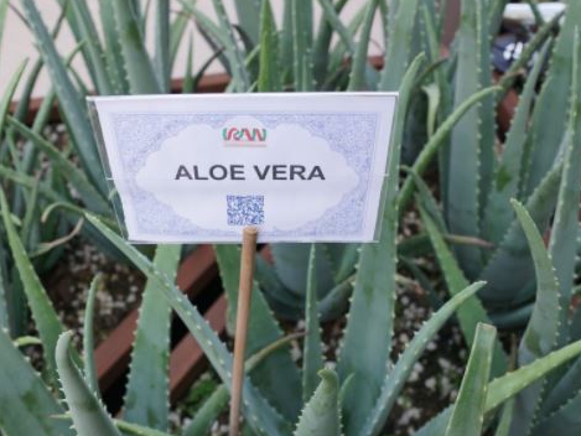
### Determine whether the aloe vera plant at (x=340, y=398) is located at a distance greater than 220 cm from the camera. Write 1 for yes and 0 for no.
0

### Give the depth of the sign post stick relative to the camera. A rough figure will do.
About 87 cm.

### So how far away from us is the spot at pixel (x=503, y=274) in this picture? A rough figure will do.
About 116 cm.

